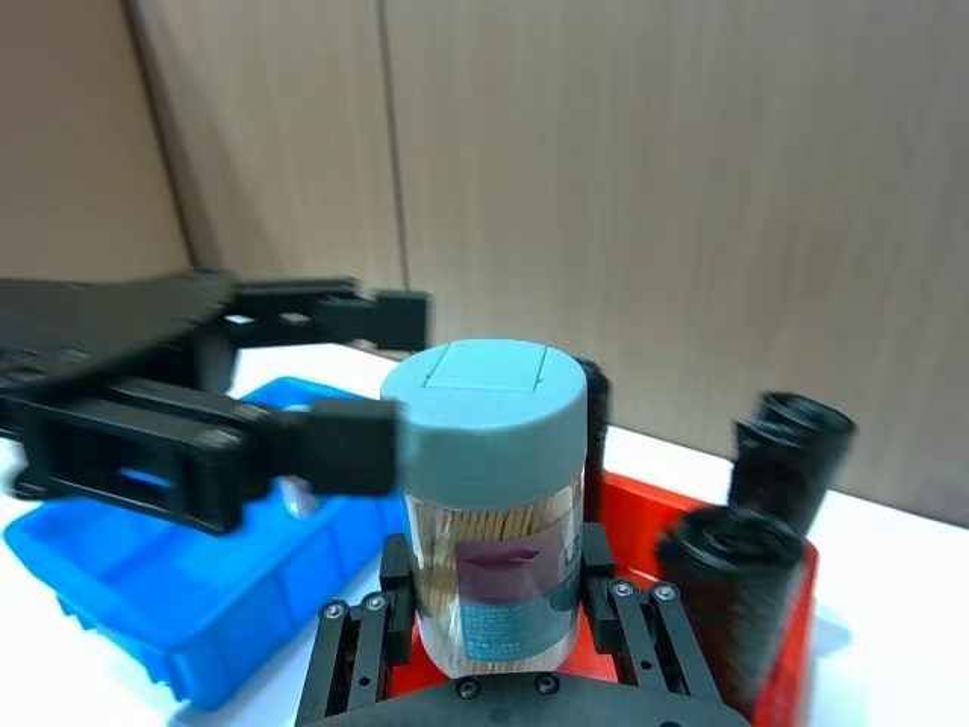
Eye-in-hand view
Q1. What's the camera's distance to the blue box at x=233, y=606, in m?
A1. Its depth is about 0.322 m.

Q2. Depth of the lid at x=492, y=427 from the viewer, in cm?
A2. It's 11.2 cm away.

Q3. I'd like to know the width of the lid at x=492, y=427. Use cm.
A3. Roughly 3.8 cm.

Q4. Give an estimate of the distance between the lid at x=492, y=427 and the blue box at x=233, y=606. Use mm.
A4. My estimate is 277 mm.

